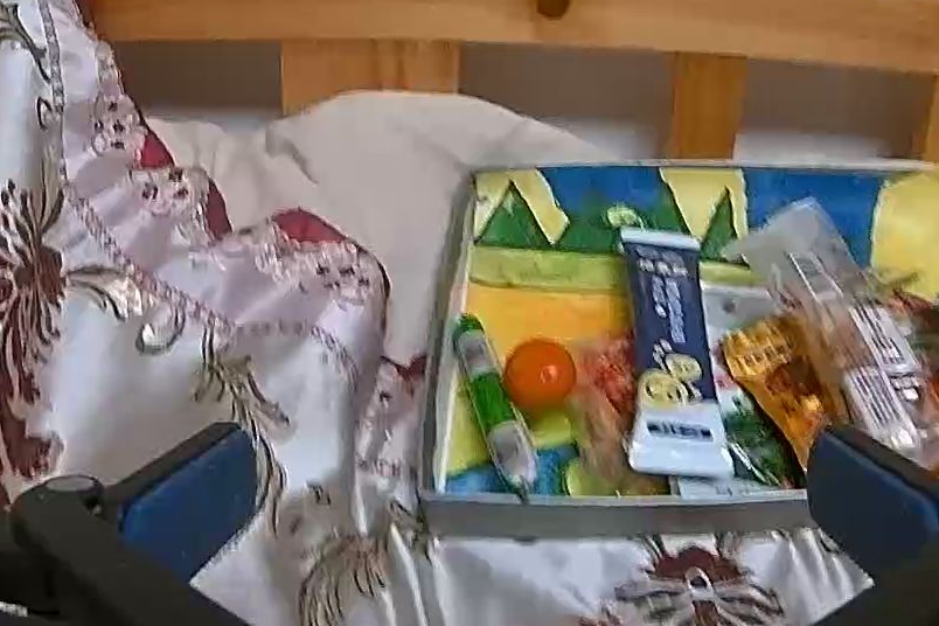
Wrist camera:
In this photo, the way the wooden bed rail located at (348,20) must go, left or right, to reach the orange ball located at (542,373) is right.
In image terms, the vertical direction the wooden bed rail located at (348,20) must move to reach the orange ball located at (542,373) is down.
